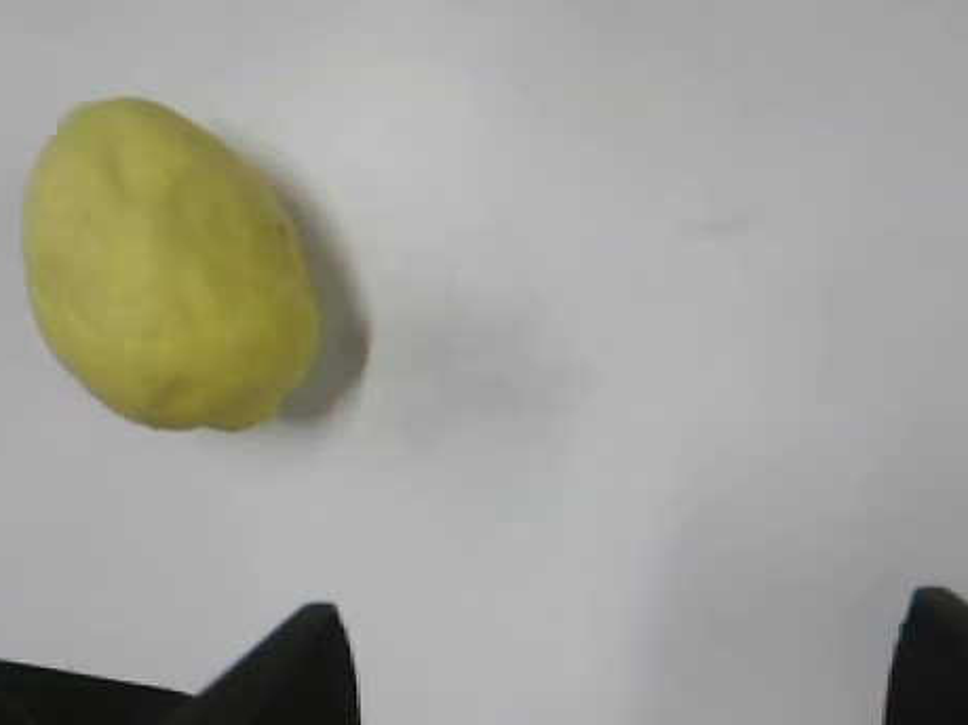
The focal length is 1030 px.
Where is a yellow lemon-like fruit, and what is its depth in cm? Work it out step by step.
Location: (161, 264)
Opposite edges: (91, 390), (249, 161)
Size in the image = sqrt((249 - 91)^2 + (390 - 161)^2) = 278 px
True size: about 6.1 cm
Depth = focal length * true size / size in the image = 1030 * 6.1 / 278 = 22.6 cm
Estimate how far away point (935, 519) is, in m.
0.277
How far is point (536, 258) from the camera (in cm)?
26.6
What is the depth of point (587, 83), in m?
0.259
